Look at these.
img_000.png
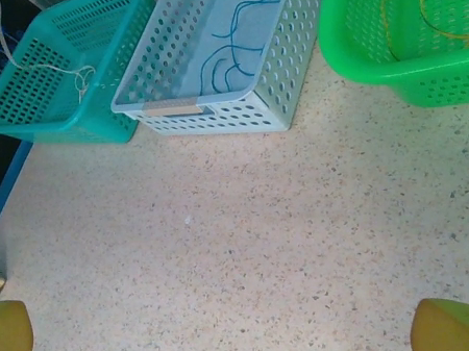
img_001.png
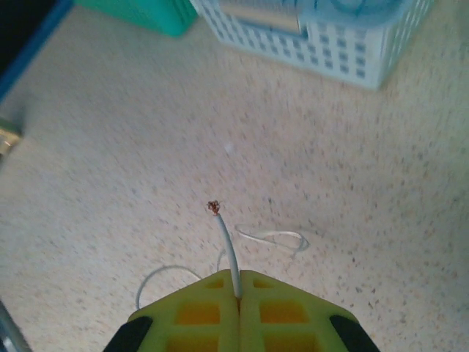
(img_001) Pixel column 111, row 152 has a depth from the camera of 35.0cm.
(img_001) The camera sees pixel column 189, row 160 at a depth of 30.3cm.
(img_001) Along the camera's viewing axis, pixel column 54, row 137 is 40.4cm out.
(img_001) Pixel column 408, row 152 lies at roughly 22.6cm from the camera.
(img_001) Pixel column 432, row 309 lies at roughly 18.8cm from the camera.
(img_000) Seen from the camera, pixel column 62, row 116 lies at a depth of 72.4cm.
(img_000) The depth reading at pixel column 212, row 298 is 38.2cm.
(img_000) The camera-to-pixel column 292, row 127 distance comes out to 41.7cm.
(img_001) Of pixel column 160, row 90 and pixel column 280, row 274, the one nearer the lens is pixel column 280, row 274.
